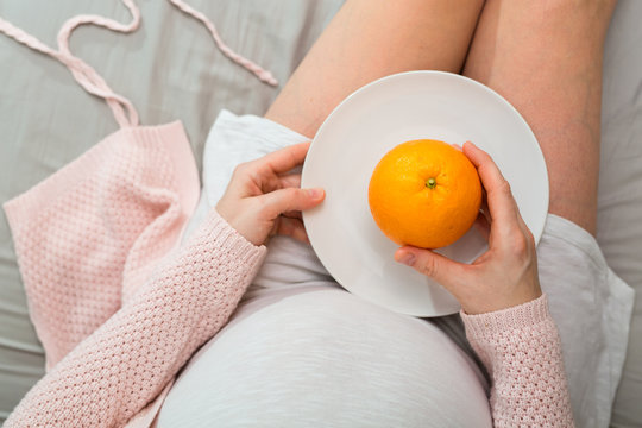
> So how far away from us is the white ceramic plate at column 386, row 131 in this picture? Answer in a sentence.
The camera sees the white ceramic plate at column 386, row 131 at a depth of 46.5cm.
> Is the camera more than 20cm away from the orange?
Yes
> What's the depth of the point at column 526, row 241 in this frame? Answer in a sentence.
In this image, the depth of the point at column 526, row 241 is roughly 39.7cm.
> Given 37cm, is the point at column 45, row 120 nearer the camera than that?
No
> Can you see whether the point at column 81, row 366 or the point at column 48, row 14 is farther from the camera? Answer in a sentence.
Ranking the point at column 81, row 366 and the point at column 48, row 14 by depth, the farther comes out as the point at column 48, row 14.
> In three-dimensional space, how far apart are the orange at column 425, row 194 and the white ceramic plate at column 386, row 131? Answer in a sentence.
Taking depth into account, the orange at column 425, row 194 and the white ceramic plate at column 386, row 131 are 9.6cm apart.
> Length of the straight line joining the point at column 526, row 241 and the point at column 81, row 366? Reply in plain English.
Straight-line distance, the point at column 526, row 241 to the point at column 81, row 366: 33.9cm.
